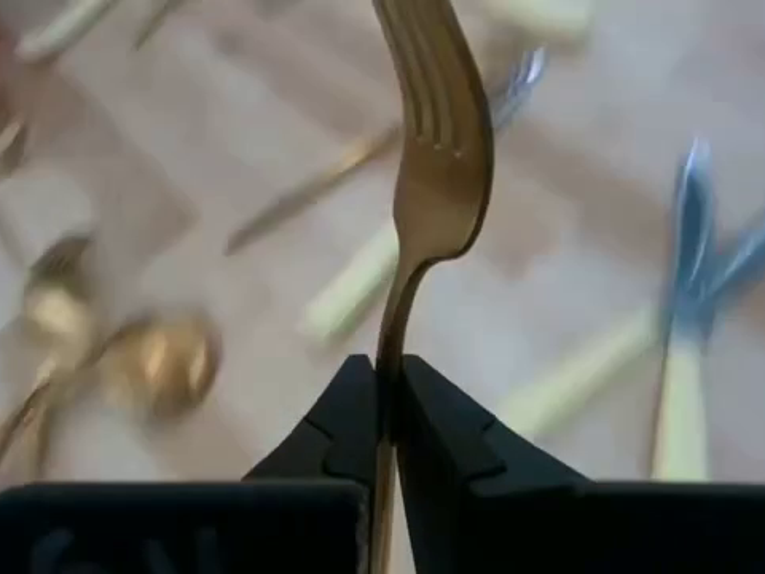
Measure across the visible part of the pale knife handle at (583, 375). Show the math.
Real size: about 1.7 cm
Edges: (571, 356), (595, 393)
Size in pixels = sqrt((595 - 571)^2 + (393 - 356)^2) = 44 px
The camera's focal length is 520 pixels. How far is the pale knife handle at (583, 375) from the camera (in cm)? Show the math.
Distance = focal length * real size / size in pixels = 520 * 1.7 / 44 = 20.1 cm
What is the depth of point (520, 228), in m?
0.250
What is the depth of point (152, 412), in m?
0.237
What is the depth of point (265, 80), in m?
0.338
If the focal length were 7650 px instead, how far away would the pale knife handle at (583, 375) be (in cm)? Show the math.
Distance = focal length * real size / size in pixels = 7650 * 1.7 / 44 = 295.6 cm
